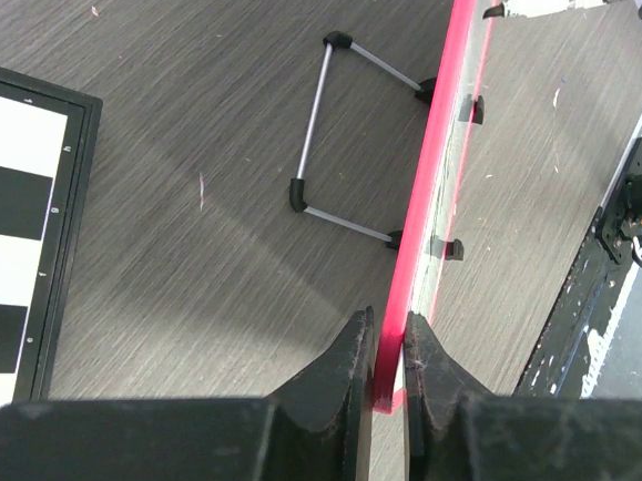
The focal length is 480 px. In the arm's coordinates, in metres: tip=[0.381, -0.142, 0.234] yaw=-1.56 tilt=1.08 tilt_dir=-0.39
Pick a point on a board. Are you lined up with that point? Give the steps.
Board: pixel (426, 231)
Spot straight below the gripper: (200, 310)
Gap right in the picture ≈ 0.000 m
Gap up in the picture ≈ 0.026 m
Picture right, in the arm's axes = (cos(yaw), sin(yaw)) = (cos(-1.56), sin(-1.56)) = (0.011, -1.000)
Picture up, in the arm's axes = (-sin(yaw), cos(yaw)) = (1.000, 0.011)
Move = gap right × picture right + gap up × picture up = 0.000 × (0.011, -1.000) + 0.026 × (1.000, 0.011) = (0.026, 0.000) m
Goal = tip + move = (0.381, -0.142) + (0.026, 0.000) = (0.407, -0.142) m
Length of the move = √(0.026² + 0.000²) = 0.026 m
Lined up (within 0.02 m)? 0.026 ≥ 0.02, so no
